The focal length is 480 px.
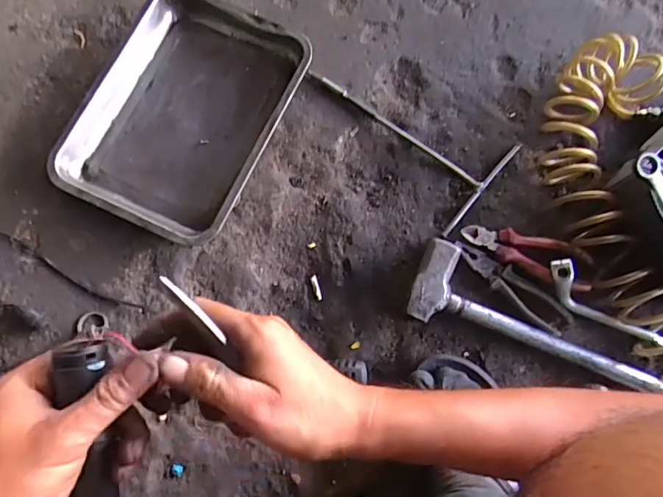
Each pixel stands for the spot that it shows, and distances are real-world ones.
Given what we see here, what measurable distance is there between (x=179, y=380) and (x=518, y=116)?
0.62 meters

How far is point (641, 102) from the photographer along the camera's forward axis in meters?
0.68

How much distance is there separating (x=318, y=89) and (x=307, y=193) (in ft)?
0.52

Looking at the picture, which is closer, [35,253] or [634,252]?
[634,252]

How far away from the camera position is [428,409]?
1.015 ft

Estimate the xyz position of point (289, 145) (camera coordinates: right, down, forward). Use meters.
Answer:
(-0.062, -0.152, 0.711)

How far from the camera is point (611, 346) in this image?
623 millimetres

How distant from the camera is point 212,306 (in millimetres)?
314

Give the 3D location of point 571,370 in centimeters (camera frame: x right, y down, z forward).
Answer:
(30.2, 15.4, 60.3)

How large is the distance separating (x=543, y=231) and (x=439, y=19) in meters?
0.36

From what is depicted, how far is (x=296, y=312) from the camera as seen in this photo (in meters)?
0.67

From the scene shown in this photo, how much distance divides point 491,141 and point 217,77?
41.4cm

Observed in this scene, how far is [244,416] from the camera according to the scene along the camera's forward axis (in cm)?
27.8

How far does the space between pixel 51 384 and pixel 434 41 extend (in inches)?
26.67

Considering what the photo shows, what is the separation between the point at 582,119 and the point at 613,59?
8.5 cm

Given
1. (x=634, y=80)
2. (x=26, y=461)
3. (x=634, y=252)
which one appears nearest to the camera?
(x=26, y=461)

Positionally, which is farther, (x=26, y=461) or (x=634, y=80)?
(x=634, y=80)

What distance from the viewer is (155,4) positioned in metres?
0.72

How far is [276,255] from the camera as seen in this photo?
685 mm

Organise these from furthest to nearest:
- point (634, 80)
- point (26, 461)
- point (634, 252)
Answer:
1. point (634, 80)
2. point (634, 252)
3. point (26, 461)

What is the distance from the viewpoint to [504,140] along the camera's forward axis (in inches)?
27.21

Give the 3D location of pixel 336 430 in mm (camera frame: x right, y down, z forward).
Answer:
(3, 112, 297)

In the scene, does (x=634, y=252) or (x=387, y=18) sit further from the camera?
(x=387, y=18)
